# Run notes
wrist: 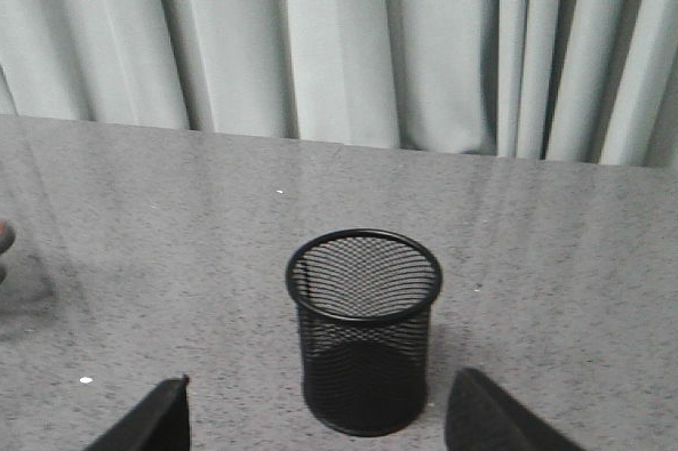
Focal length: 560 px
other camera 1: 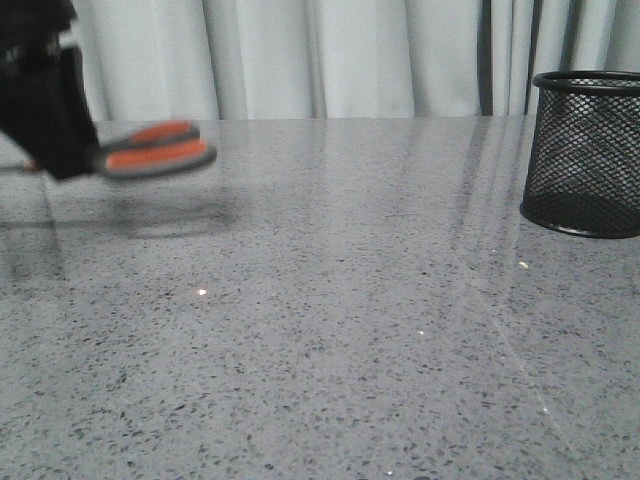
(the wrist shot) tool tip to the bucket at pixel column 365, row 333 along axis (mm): 166
